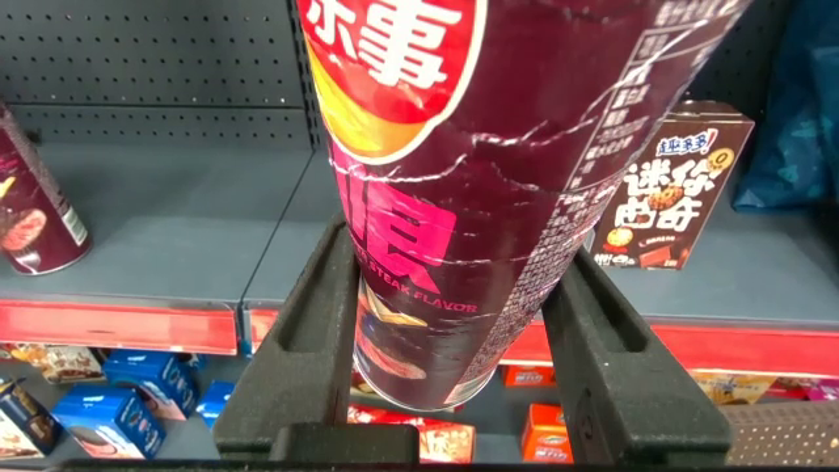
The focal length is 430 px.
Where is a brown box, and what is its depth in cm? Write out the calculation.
Pixel: (662, 202)
Opposite edges: (630, 266), (713, 101)
Size in pixels = √((713 - 630)² + (266 - 101)²) = 185 px
Real size ≈ 15.3 cm
Distance = focal length · real size / size in pixels = 430 · 15.3 / 185 = 35.6 cm
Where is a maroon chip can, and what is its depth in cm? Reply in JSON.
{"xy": [45, 237], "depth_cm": 37.8}
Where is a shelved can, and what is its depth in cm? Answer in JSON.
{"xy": [496, 100], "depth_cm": 4.8}
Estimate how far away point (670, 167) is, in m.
0.34
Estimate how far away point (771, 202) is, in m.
0.45
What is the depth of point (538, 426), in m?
0.54
